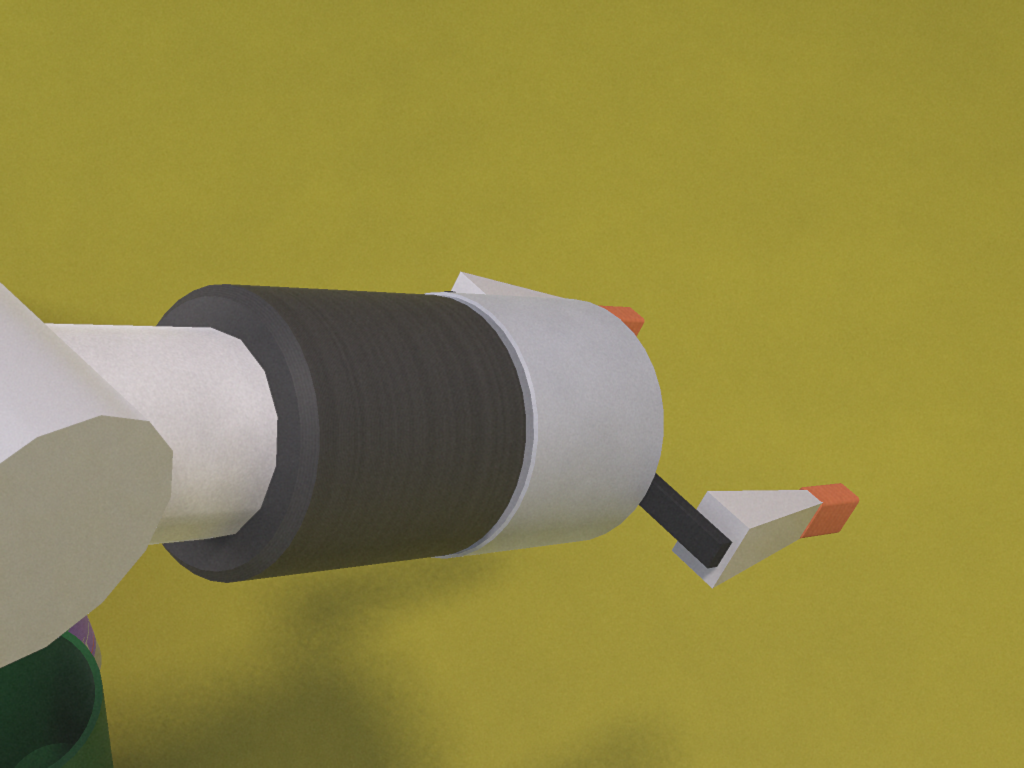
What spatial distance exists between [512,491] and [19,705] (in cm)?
36.0

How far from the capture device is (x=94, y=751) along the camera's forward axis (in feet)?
2.11

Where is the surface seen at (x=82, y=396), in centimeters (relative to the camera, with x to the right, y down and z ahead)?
(-8.2, 0.2, 31.0)

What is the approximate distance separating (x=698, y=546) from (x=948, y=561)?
0.37 meters

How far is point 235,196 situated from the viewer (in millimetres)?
922

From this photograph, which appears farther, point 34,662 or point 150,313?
point 150,313

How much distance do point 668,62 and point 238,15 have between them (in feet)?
0.89

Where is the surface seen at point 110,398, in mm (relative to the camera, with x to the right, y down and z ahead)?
(-79, 3, 319)

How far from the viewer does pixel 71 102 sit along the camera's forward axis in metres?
0.96

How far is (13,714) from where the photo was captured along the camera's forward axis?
2.276ft

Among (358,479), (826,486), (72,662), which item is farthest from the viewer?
(72,662)

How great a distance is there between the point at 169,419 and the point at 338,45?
0.69m

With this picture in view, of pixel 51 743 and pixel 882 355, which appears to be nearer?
pixel 51 743

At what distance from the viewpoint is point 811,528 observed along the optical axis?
20.13 inches

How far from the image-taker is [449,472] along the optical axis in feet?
1.31

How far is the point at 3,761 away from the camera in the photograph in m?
0.70

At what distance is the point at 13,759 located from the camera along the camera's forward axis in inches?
27.96

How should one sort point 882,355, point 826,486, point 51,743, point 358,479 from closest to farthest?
point 358,479 < point 826,486 < point 51,743 < point 882,355

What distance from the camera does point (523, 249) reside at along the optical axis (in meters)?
0.90

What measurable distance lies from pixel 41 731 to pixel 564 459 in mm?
379

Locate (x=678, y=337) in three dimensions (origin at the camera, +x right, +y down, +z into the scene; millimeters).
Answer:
(90, -25, 870)

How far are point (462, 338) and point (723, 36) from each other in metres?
0.65
